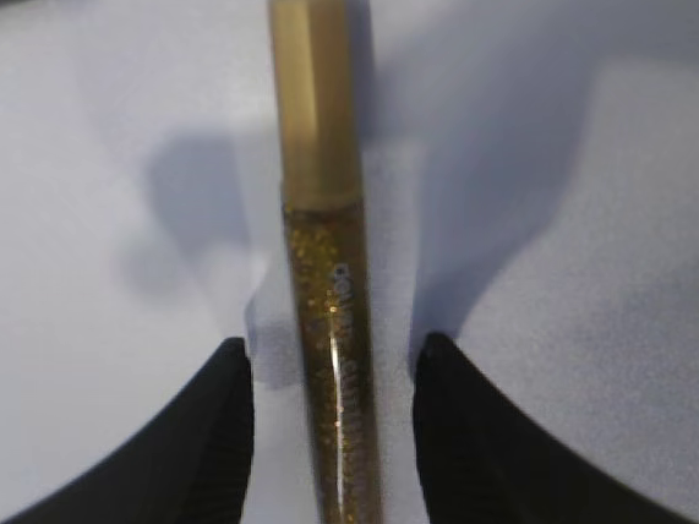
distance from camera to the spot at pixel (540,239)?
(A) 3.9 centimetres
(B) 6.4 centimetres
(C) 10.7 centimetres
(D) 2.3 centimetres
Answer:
(C)
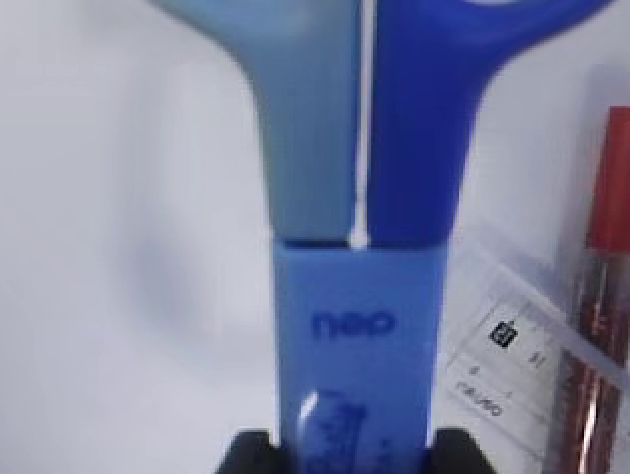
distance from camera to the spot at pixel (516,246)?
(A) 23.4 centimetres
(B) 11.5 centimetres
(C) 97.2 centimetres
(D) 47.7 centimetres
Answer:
(A)
